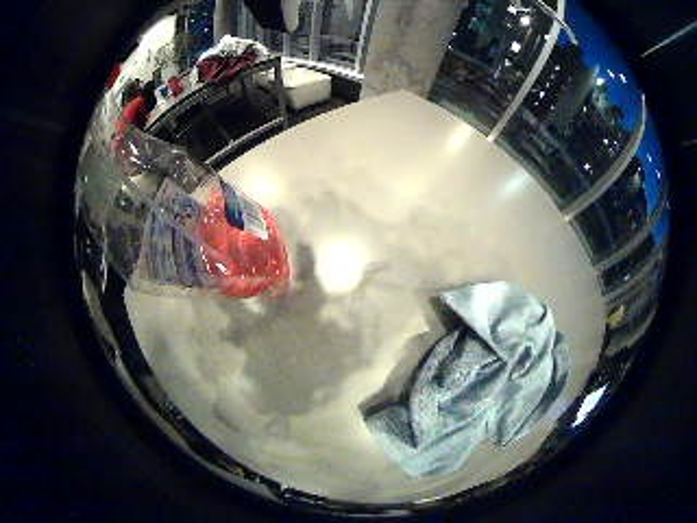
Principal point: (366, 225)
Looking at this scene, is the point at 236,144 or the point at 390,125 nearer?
the point at 390,125

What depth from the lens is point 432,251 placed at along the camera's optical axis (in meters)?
0.205

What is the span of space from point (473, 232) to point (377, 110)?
0.345 meters

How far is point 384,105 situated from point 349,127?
0.160 meters

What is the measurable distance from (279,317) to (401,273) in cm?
14.0

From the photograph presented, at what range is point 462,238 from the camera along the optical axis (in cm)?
22.4

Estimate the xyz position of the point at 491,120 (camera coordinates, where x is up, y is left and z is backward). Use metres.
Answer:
(0.990, -1.200, -1.244)

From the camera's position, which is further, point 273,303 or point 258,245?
point 273,303

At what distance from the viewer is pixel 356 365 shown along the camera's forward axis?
12.7cm

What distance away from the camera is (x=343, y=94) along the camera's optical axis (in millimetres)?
1795

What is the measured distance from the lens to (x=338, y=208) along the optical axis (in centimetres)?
20.9

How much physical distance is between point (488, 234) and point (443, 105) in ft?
6.066

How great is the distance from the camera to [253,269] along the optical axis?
0.092 meters

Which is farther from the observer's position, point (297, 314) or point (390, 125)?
point (390, 125)

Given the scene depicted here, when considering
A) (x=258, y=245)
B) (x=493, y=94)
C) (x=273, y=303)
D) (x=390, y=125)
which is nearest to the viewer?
(x=258, y=245)

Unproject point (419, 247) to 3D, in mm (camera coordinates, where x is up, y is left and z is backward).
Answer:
(-35, -61, -205)

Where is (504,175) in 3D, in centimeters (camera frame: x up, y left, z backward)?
(11.5, -34.4, -34.3)

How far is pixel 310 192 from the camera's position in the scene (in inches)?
8.34

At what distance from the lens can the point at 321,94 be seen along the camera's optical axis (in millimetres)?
1346

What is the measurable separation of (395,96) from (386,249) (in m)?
0.467

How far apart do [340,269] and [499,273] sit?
0.238 m

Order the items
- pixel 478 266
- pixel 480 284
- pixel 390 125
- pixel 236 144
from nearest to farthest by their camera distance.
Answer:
pixel 480 284
pixel 478 266
pixel 390 125
pixel 236 144

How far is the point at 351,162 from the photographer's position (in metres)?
0.253
